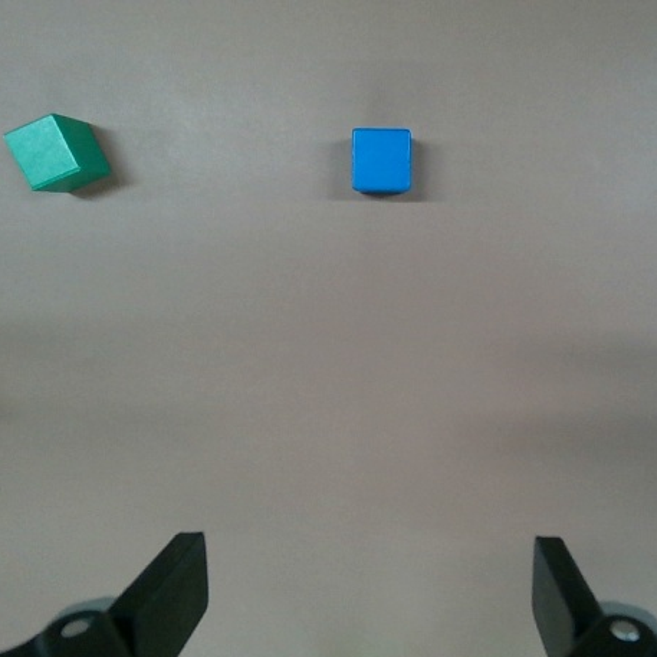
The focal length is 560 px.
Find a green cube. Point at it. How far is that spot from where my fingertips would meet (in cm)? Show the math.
Where the fingertips would meet: at (376, 550), depth ≈ 16.4 cm
Green cube: at (56, 151), depth ≈ 46.4 cm
Ahead = object depth − fingertip depth = 46.4 − 16.4 = 30.0 cm
Right of the fingertips ≈ -29.0 cm
Down from the fingertips ≈ -22.5 cm
Total distance = √(ahead² + right² + down²) = √(30.0² + (-29.0)² + (-22.5)²) = 47.4 cm
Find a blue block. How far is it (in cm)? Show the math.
Pixel: (383, 151)
Edge pixels: (381, 128), (381, 193)
Span in pixels = 193 − 128 = 65 px
Physical span ≈ 5.2 cm
Depth = focal length × physical span ÷ span in pixels = 560 × 5.2 ÷ 65 = 44.8 cm
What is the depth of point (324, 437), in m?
0.577
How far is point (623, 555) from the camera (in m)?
0.608
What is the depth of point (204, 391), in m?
0.565
